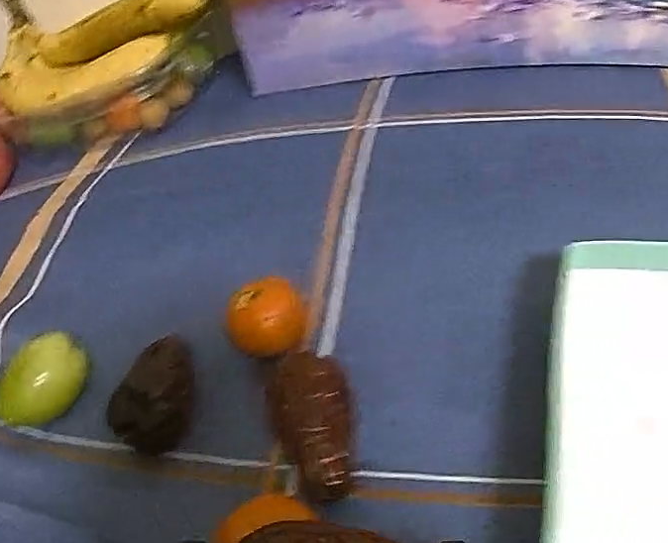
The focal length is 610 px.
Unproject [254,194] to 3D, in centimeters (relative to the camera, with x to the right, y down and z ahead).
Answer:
(-4.6, -4.5, 35.0)

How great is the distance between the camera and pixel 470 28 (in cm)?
38.3

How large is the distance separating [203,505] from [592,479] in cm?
14.6

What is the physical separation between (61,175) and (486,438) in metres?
0.396

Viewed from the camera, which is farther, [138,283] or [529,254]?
[138,283]

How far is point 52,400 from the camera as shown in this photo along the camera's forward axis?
260 millimetres

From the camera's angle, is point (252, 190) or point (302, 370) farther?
point (252, 190)

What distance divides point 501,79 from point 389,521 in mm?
297

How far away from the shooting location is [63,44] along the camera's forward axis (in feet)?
1.499

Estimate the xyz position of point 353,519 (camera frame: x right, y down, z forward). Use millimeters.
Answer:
(7, 87, 201)

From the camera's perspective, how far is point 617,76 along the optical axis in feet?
1.172

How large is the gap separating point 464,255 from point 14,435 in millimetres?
239

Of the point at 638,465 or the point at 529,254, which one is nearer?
the point at 638,465

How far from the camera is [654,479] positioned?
0.179m

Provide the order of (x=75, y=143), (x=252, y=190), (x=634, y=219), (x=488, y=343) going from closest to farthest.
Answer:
1. (x=488, y=343)
2. (x=634, y=219)
3. (x=252, y=190)
4. (x=75, y=143)

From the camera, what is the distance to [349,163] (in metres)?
0.345

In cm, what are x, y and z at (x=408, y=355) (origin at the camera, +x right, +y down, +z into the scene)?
(3.0, 3.4, 24.4)

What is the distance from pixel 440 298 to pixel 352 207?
0.265 ft

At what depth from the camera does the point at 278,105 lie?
16.79 inches

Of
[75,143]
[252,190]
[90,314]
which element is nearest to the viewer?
[90,314]

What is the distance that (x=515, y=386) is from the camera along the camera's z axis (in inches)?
8.72

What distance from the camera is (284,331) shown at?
251 mm

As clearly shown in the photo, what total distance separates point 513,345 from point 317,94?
25.7cm
